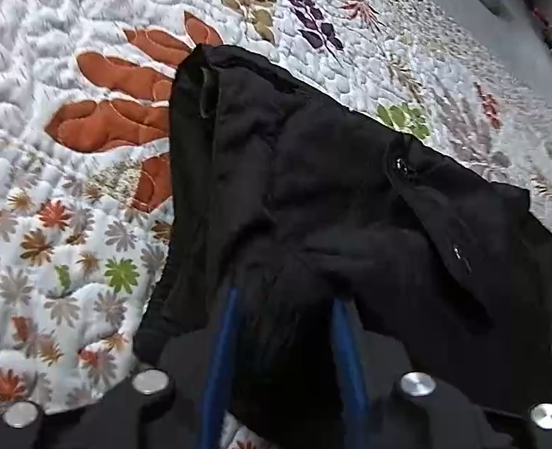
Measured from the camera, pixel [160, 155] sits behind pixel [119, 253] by thirty-one millimetres.
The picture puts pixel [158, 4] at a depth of two hundred thirty-four millimetres.
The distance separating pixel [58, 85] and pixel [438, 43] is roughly five hundred eighty-three millimetres.
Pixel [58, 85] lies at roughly one hundred seventy-one millimetres from the camera.
